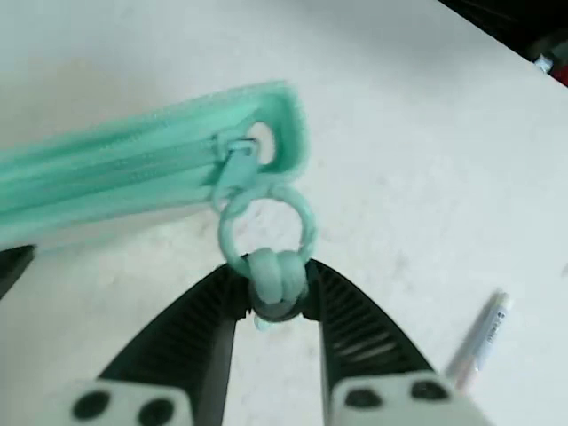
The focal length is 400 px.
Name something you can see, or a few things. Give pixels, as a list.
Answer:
- pull ring [264,226]

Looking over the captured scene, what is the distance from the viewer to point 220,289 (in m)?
0.118

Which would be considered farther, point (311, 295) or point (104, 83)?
point (104, 83)

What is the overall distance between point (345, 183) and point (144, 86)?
0.171m

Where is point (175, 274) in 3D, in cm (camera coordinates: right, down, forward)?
(-8.5, 4.4, 28.6)

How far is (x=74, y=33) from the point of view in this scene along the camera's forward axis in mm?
299

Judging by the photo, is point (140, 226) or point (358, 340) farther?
point (140, 226)

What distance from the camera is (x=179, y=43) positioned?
0.312 metres

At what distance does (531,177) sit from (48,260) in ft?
1.291

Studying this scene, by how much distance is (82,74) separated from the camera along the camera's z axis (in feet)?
0.971

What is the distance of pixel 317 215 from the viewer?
314 millimetres

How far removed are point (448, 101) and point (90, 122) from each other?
0.291 metres

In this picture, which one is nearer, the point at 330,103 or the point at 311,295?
the point at 311,295

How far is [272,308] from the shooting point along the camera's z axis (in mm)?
119

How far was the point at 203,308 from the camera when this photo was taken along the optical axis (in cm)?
10.9

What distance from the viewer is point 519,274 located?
0.342m

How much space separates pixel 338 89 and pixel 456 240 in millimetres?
160

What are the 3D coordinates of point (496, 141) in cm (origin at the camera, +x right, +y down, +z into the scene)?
(17.9, -6.4, 35.6)
